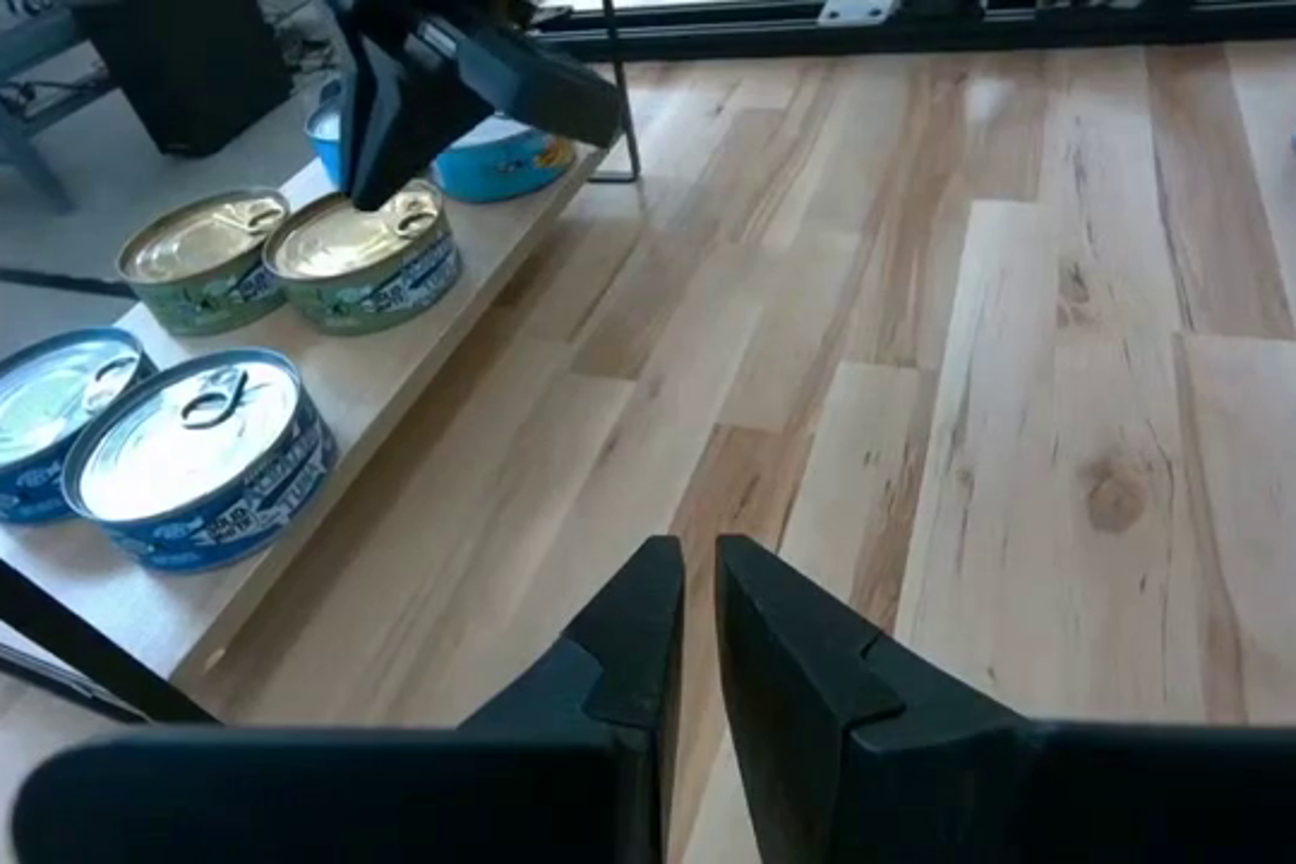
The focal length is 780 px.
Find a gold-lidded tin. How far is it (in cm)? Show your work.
Position in the image: (366, 265)
Edges: (285, 284), (450, 233)
Size in pixels = √((450 − 285)² + (284 − 233)²) = 173 px
True size ≈ 7.5 cm
Distance from the camera = focal length × true size / size in pixels = 780 × 7.5 / 173 = 33.8 cm
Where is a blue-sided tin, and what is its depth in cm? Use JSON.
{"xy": [1, 430], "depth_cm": 29.8}
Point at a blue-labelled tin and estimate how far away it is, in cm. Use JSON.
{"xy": [205, 457], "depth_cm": 26.6}
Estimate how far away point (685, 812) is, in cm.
22.8
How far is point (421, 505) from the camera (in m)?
0.335
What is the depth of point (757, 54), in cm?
61.0
